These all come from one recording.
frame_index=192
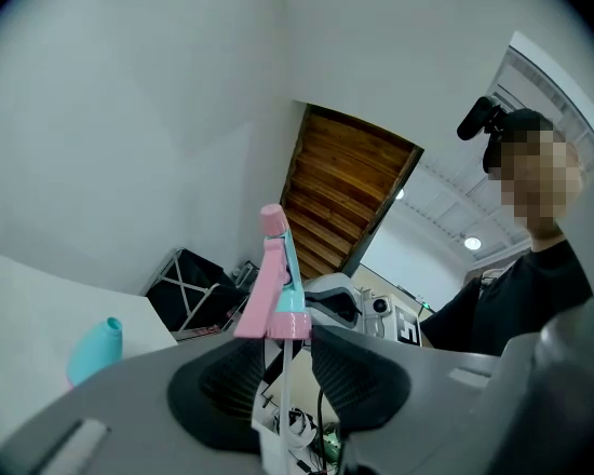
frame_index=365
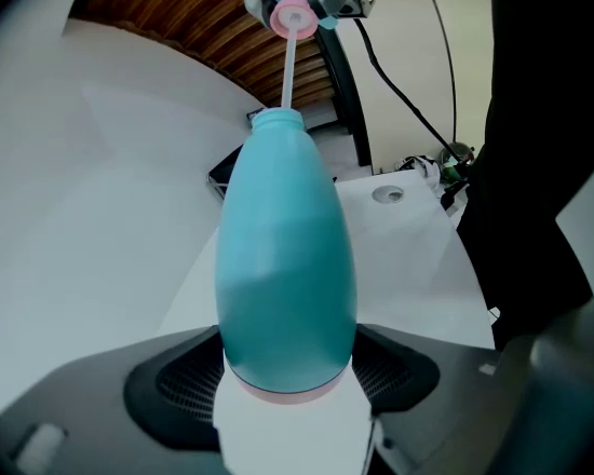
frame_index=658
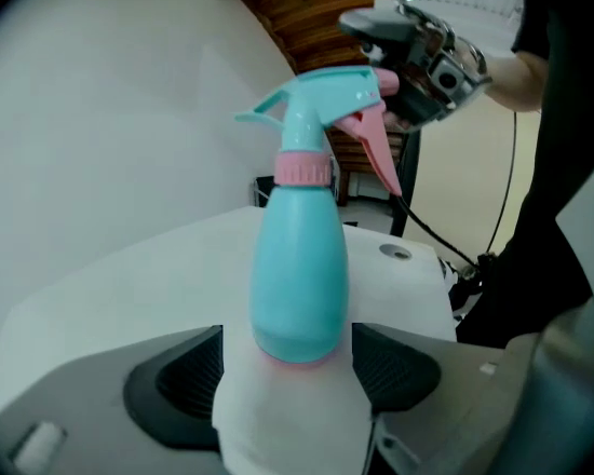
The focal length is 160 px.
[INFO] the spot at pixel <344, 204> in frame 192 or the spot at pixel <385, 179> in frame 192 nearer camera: the spot at pixel <385, 179> in frame 192
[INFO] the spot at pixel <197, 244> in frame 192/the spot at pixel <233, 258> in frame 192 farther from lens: the spot at pixel <233, 258> in frame 192
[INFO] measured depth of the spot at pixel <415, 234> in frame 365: 0.8 feet
